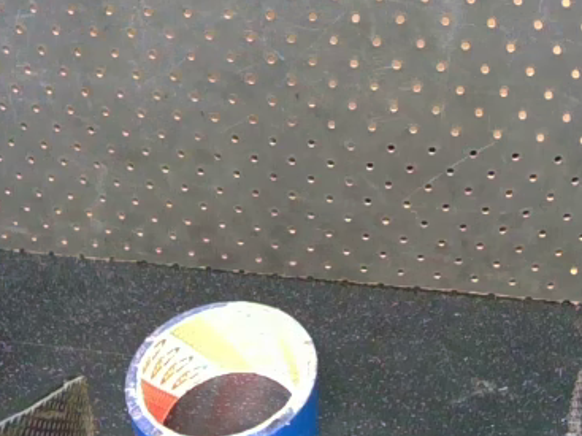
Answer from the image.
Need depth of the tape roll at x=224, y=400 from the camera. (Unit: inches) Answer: approximately 11.3 in
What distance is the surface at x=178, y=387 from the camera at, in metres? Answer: approximately 0.280 m
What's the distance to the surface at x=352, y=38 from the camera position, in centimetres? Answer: approximately 30.7 cm
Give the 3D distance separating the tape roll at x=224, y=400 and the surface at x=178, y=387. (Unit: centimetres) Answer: approximately 2.6 cm
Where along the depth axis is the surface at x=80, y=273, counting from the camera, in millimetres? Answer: approximately 400 mm
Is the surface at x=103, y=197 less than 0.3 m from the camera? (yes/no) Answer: no
